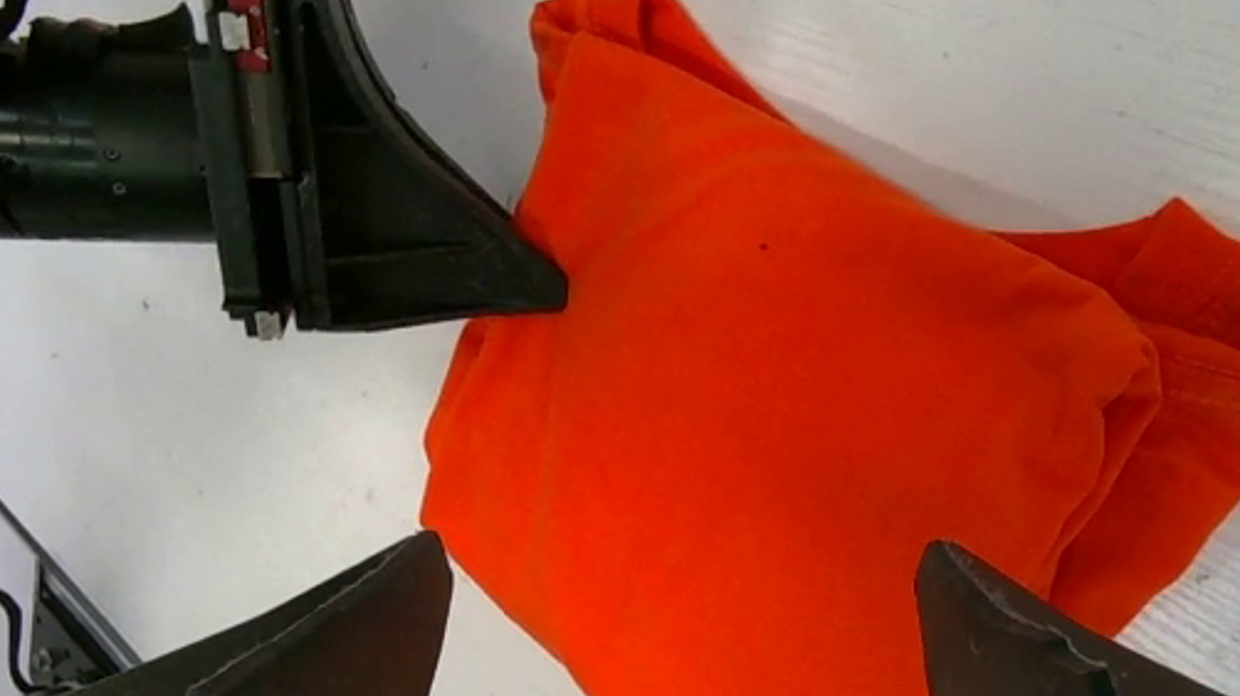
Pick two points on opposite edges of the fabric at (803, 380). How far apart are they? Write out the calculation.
Actual size ≈ 22.1 cm
Edge pixels: (538, 154), (1094, 628)
Size in the image = √((1094 - 538)² + (628 - 154)²) = 731 px
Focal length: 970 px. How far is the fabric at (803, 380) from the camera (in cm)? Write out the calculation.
Depth = focal length · actual size / size in the image = 970 · 22.1 / 731 = 29.3 cm
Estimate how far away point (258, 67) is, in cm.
24.4
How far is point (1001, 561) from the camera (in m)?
0.24
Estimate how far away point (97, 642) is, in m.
0.59
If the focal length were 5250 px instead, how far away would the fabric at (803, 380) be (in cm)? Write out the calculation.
Depth = focal length · actual size / size in the image = 5250 · 22.1 / 731 = 158.7 cm
